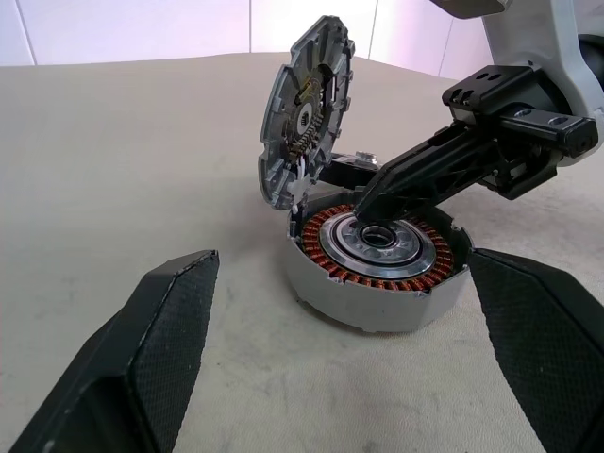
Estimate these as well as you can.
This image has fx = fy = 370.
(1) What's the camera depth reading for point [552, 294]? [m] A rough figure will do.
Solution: 0.07 m
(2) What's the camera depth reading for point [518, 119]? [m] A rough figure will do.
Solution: 0.15 m
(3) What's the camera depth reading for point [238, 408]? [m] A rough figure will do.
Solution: 0.12 m
